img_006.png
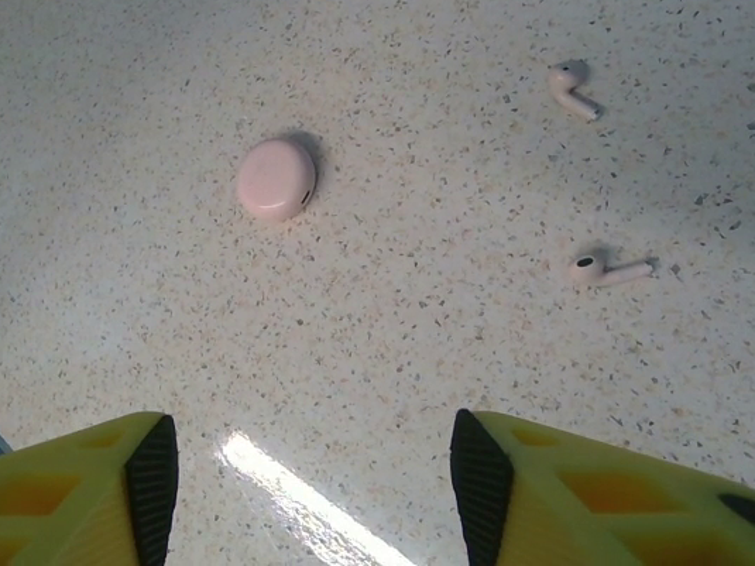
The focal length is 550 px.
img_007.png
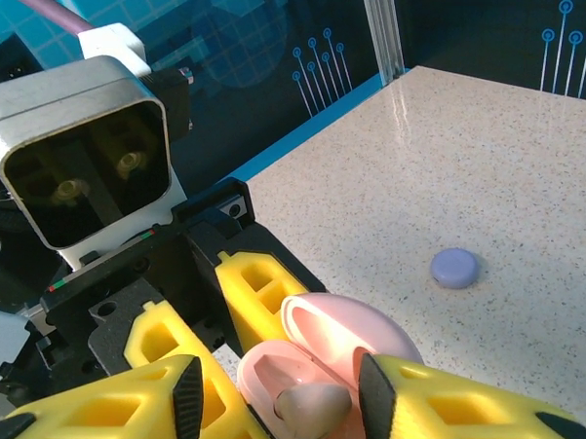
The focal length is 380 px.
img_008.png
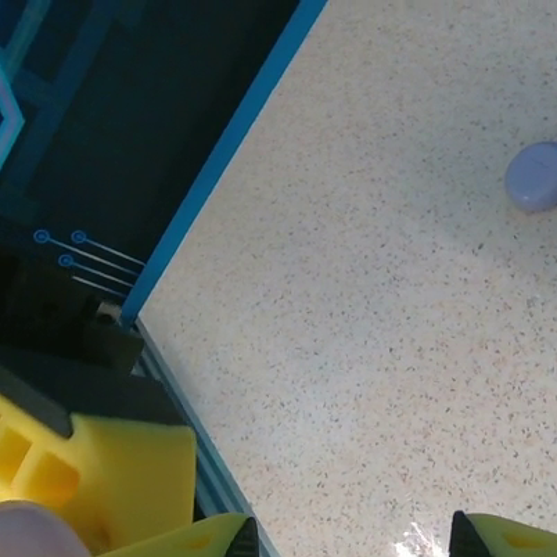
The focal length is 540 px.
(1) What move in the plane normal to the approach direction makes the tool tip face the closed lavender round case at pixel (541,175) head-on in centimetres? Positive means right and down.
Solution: (13.1, -0.9)
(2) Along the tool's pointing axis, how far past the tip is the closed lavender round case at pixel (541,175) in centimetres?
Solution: 31.4
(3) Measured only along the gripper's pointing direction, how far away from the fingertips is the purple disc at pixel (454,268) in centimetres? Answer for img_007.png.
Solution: 28.9
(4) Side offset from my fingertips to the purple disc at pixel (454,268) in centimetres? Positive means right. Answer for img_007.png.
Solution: 19.4
